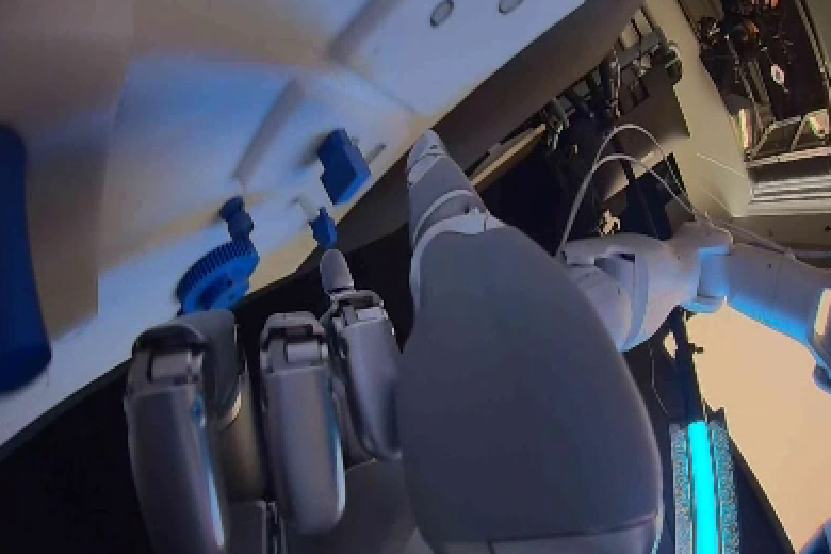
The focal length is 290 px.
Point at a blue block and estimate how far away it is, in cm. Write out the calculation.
Position in the image: (346, 169)
Endpoints: (323, 175), (361, 156)
Size in pixels = √((361 − 323)² + (175 − 156)²) = 42 px
Real size ≈ 2.1 cm
Distance from the camera = focal length × real size / size in pixels = 290 × 2.1 / 42 = 14.5 cm
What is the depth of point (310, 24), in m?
0.076
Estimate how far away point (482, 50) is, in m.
0.155
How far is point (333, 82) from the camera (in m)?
0.106
